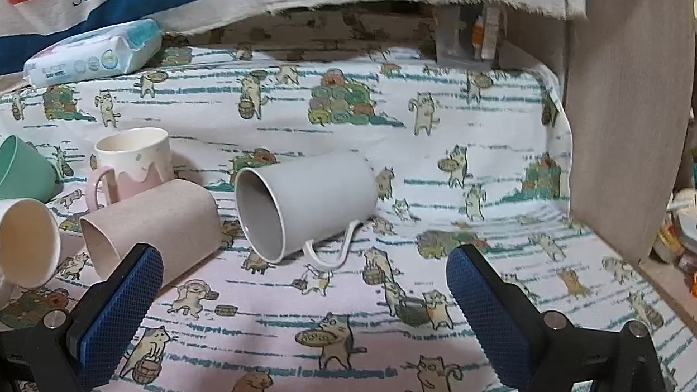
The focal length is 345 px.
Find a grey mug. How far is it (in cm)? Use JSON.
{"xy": [305, 200], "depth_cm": 26.5}
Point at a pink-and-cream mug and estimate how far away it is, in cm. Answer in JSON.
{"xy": [132, 169], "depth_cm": 29.6}
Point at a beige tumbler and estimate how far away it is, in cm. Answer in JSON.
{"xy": [154, 228], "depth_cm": 22.8}
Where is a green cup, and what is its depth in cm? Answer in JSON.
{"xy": [21, 169], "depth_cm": 34.7}
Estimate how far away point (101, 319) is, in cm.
6.6
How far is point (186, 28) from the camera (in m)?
0.440
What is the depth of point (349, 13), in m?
0.502
